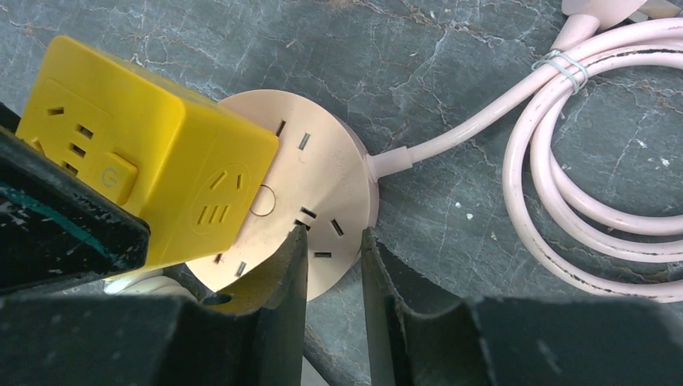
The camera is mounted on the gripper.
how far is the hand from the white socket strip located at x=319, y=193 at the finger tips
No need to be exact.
0.02 metres
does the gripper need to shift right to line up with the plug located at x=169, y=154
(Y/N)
N
